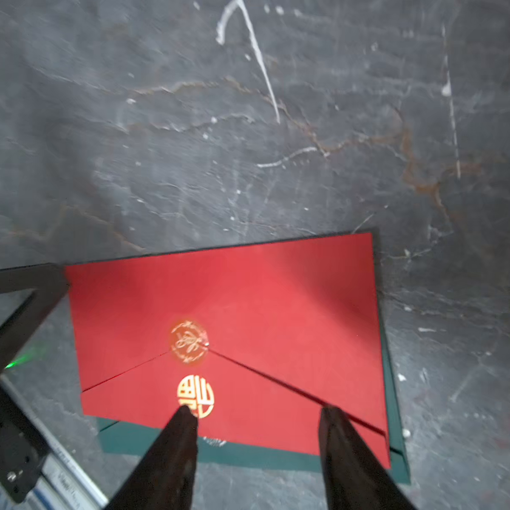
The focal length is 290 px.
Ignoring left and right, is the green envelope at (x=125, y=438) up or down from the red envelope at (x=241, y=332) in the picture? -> Down
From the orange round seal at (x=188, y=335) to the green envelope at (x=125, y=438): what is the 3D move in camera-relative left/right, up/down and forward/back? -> 0.054 m to the left, 0.079 m down and 0.030 m forward
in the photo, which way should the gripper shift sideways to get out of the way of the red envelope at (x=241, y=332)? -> Right
